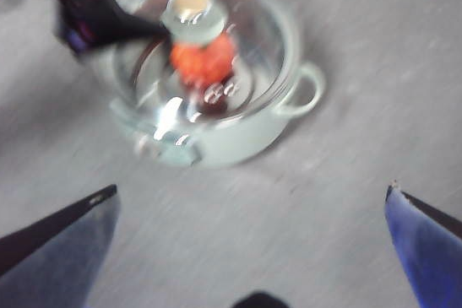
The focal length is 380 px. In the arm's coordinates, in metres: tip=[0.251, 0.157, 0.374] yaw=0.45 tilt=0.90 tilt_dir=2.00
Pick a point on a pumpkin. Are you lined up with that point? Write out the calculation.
Pumpkin: pixel (204, 61)
Where the gripper would land if lowered vertically: (239, 298)
Error right in the image: about -0.053 m
Error up in the image: about 0.248 m
Image right, in the arm's axes = (cos(yaw), sin(yaw)) = (cos(0.45), sin(0.45)) = (0.900, 0.435)
Image up, in the arm's axes = (-sin(yaw), cos(yaw)) = (-0.435, 0.900)
Move = error right * image right + error up * image up = -0.053 * (0.900, 0.435) + 0.248 * (-0.435, 0.900) = (-0.156, 0.200) m
Target = tip + move = (0.251, 0.157) + (-0.156, 0.200) = (0.095, 0.357) m
Distance to move = sqrt((-0.156)^2 + 0.200^2) = 0.254 m
Lined up (within 0.02 m)? 0.254 >= 0.02, so no
